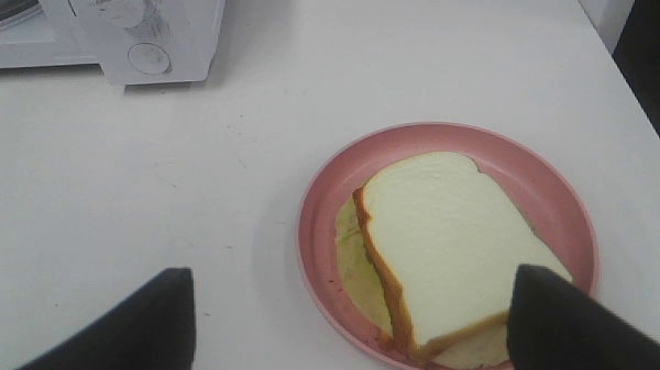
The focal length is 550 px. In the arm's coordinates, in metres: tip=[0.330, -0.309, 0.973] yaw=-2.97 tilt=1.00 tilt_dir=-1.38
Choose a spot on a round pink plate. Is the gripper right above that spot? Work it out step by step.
Round pink plate: pixel (331, 197)
Spot straight below the gripper: below the image
Error right in the image ≈ -0.017 m
Error up in the image ≈ 0.187 m
Image right, in the arm's axes = (cos(yaw), sin(yaw)) = (cos(-2.97), sin(-2.97)) = (-0.985, -0.171)
Image up, in the arm's axes = (-sin(yaw), cos(yaw)) = (0.171, -0.985)
Move = error right × image right + error up × image up = -0.017 × (-0.985, -0.171) + 0.187 × (0.171, -0.985) = (0.049, -0.181) m
Target = tip + move = (0.330, -0.309) + (0.049, -0.181) = (0.379, -0.490) m
Length of the move = √(0.049² + (-0.181)²) = 0.188 m
Lined up (within 0.02 m)? 0.188 ≥ 0.02, so no
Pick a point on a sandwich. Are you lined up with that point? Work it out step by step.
Sandwich: pixel (440, 239)
Spot straight below the gripper: below the image
Error right in the image ≈ 0.056 m
Error up in the image ≈ 0.124 m
Image right, in the arm's axes = (cos(yaw), sin(yaw)) = (cos(-2.97), sin(-2.97)) = (-0.985, -0.171)
Image up, in the arm's axes = (-sin(yaw), cos(yaw)) = (0.171, -0.985)
Move = error right × image right + error up × image up = 0.056 × (-0.985, -0.171) + 0.124 × (0.171, -0.985) = (-0.034, -0.132) m
Target = tip + move = (0.330, -0.309) + (-0.034, -0.132) = (0.296, -0.441) m
Length of the move = √((-0.034)² + (-0.132)²) = 0.136 m
Lined up (within 0.02 m)? 0.136 ≥ 0.02, so no
